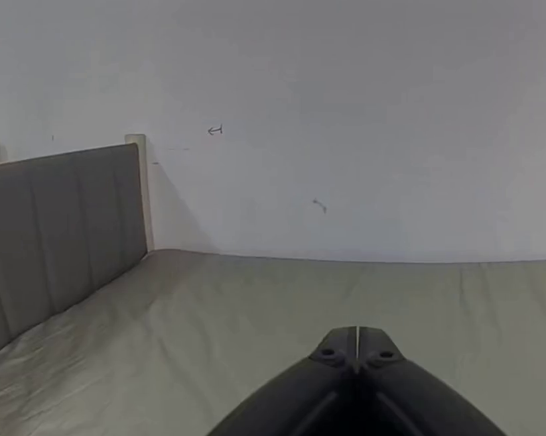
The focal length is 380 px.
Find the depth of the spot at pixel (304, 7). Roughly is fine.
100 cm
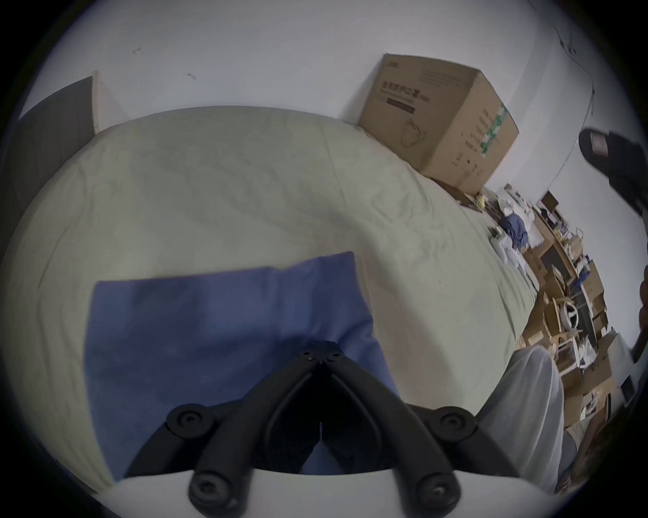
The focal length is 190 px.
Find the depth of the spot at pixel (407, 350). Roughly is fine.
16 cm
